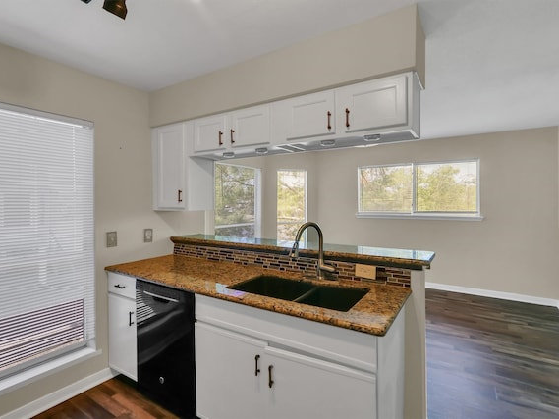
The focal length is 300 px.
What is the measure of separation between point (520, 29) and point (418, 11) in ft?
2.39

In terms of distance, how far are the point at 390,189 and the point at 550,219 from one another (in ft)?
6.89

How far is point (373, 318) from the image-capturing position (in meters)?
1.35

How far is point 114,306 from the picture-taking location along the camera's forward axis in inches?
94.0

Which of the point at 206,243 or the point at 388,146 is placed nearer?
the point at 206,243

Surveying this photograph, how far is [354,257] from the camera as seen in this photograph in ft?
6.39

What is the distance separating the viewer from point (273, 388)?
153 cm

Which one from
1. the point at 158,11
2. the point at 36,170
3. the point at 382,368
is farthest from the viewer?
the point at 36,170

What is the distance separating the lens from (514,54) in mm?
2116

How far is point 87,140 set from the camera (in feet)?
7.66

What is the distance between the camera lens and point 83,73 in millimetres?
2315

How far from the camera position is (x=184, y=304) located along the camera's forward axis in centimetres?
189

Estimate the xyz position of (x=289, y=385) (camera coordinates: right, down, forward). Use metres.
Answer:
(0.05, 0.88, 1.49)

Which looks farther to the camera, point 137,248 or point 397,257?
point 137,248

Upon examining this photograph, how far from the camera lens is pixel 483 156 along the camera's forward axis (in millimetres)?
4404

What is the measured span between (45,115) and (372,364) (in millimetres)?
2586

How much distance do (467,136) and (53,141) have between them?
5.09m

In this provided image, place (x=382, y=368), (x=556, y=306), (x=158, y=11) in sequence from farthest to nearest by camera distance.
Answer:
(x=556, y=306) > (x=158, y=11) > (x=382, y=368)

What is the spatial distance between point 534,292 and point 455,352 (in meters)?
2.32

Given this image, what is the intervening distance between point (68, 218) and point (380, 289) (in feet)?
7.47

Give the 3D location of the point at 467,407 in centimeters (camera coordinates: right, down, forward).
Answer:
(133, 140, 211)

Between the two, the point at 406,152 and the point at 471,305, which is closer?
the point at 471,305

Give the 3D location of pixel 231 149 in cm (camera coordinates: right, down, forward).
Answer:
(-38, -48, 235)
